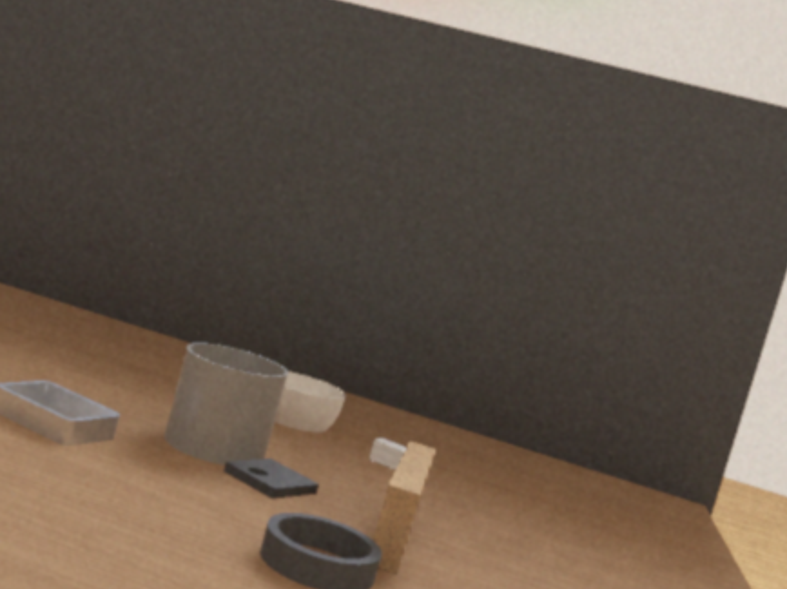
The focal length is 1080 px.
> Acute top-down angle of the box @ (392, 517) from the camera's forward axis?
Approx. 5 degrees.
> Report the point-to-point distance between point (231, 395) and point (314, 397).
Approx. 0.222 m.
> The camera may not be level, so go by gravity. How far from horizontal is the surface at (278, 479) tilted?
Approx. 1 degree.
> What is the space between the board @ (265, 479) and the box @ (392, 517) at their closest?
Approx. 0.069 m.
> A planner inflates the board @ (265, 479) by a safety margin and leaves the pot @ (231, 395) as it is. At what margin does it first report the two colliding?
Approx. 0.006 m.
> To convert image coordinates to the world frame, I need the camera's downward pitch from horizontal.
Approx. 6 degrees.
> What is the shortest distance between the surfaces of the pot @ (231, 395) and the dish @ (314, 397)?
Approx. 0.112 m.
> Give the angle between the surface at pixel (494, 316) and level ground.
Approx. 90 degrees.
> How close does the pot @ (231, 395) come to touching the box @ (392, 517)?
Approx. 0.134 m.
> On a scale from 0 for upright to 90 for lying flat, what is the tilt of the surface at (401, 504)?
Approx. 0 degrees.
